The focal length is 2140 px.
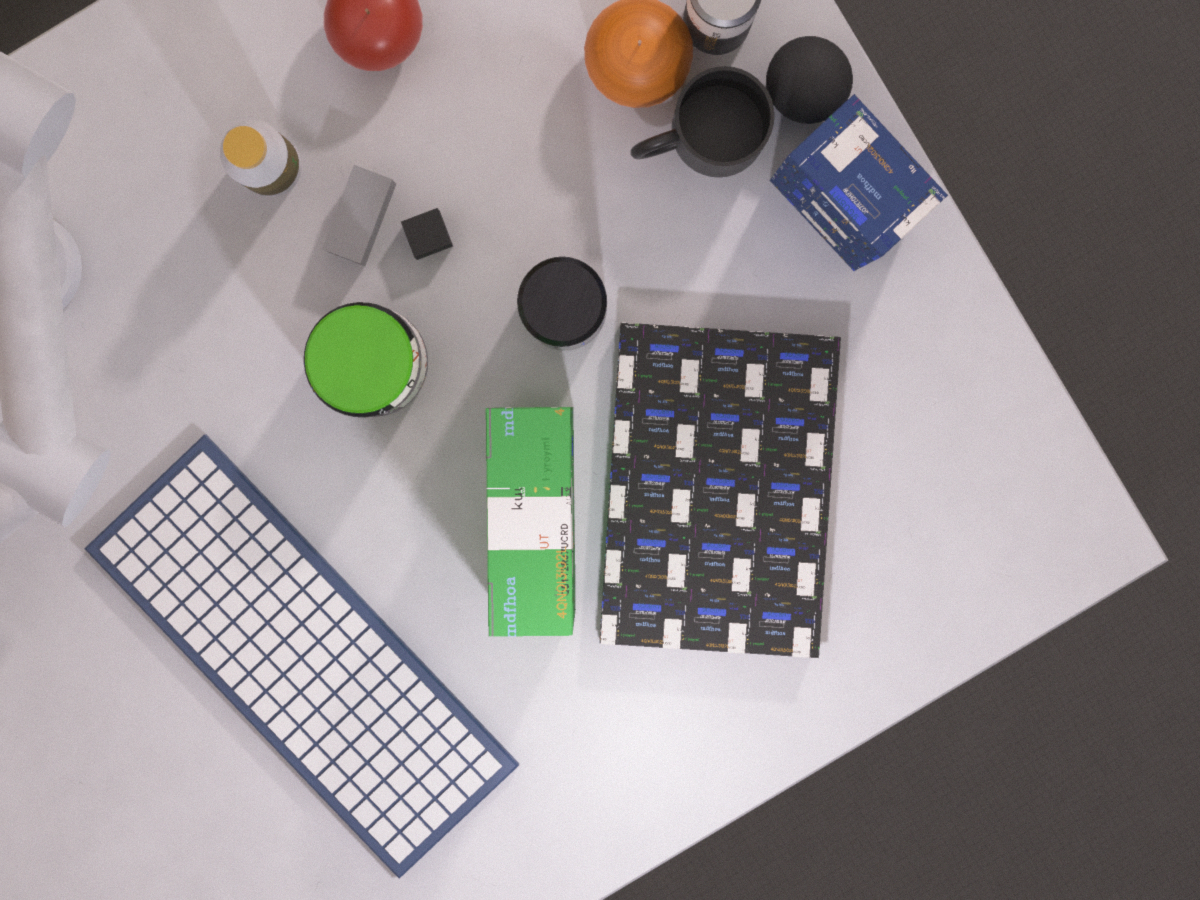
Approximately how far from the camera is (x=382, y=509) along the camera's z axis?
169.0 centimetres

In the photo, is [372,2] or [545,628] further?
[372,2]

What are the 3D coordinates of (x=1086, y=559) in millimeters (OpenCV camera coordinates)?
(384, 86, 1690)

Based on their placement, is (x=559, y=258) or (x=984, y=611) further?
(x=984, y=611)

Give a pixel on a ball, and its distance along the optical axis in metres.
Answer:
(809, 79), 1.616 metres

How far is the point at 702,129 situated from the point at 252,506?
45.9cm

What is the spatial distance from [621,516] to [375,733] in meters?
0.26

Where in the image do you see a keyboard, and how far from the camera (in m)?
[302, 656], 1.678 m

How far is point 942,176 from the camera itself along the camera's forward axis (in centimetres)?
233.7

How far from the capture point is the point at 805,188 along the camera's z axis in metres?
1.56

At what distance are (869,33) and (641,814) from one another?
1.01 meters

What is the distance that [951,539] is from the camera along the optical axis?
1690 mm

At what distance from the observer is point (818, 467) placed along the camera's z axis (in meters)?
1.66

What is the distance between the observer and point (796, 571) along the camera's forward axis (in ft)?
5.46

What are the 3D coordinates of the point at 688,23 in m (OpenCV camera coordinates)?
(0.067, -0.324, 1.627)

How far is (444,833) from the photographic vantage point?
1.68m

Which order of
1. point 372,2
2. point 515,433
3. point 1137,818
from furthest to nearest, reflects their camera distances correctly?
point 1137,818 > point 372,2 > point 515,433

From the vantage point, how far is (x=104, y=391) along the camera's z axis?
168.8 cm

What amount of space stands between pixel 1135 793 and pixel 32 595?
1255 millimetres
